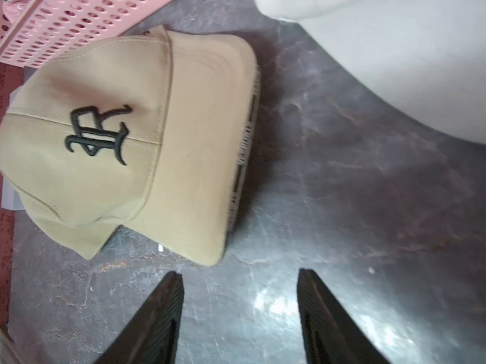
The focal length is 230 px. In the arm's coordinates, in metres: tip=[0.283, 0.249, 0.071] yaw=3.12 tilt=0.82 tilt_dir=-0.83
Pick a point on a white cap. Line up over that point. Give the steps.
White cap: at (430, 38)
Where the gripper would land: (296, 248)
Offset right in the picture ≈ 0.068 m
Offset up in the picture ≈ 0.096 m
Picture right, in the arm's axes = (cos(yaw), sin(yaw)) = (cos(3.12), sin(3.12)) = (-1.000, 0.022)
Picture up, in the arm's axes = (-sin(yaw), cos(yaw)) = (-0.022, -1.000)
Move = offset right × picture right + offset up × picture up = 0.068 × (-1.000, 0.022) + 0.096 × (-0.022, -1.000) = (-0.070, -0.095) m
Goal = tip + move = (0.283, 0.249) + (-0.070, -0.095) = (0.213, 0.154) m
Distance to move = √((-0.070)² + (-0.095)²) = 0.118 m
Lined up before the move (within 0.02 m)? 0.118 ≥ 0.02, so no
